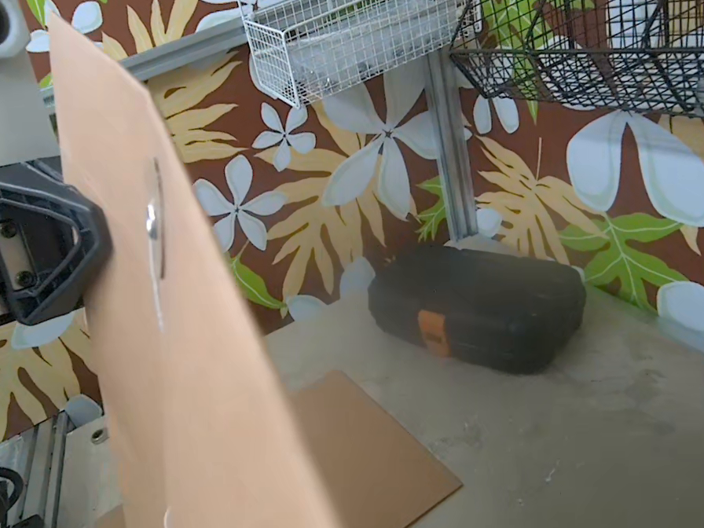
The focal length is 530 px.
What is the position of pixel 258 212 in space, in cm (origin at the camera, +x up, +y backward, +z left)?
(7.5, -82.4, 15.1)

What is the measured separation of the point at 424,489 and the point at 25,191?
43.8cm

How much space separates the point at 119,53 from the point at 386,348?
1.659 ft

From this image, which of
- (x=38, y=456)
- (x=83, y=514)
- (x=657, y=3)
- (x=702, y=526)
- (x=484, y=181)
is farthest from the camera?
(x=484, y=181)

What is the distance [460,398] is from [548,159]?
33.5 cm

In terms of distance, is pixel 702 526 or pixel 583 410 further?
pixel 583 410

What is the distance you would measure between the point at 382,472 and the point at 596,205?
41.4 cm

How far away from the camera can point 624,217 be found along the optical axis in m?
0.674

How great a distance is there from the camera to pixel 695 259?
610mm

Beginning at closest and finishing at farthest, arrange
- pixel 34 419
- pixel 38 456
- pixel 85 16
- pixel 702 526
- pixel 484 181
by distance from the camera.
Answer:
pixel 702 526
pixel 85 16
pixel 38 456
pixel 34 419
pixel 484 181

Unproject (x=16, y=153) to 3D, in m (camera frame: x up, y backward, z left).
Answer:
(0.051, -0.247, 0.167)

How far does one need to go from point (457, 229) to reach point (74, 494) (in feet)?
2.356

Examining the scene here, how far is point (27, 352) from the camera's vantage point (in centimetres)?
72.9

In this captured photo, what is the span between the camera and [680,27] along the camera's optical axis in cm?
51.9

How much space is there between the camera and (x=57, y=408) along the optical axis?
0.775 m

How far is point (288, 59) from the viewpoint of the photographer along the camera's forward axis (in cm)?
59.7

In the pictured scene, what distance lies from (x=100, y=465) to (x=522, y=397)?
0.529 meters

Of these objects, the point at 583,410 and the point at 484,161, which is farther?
the point at 484,161

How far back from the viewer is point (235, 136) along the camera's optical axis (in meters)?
0.773

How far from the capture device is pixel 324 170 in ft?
2.797

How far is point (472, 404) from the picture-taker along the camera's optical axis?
1.979 feet

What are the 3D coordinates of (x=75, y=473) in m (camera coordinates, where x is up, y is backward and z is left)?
(-0.259, -0.658, 0.368)

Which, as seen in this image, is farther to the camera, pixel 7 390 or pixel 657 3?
pixel 7 390
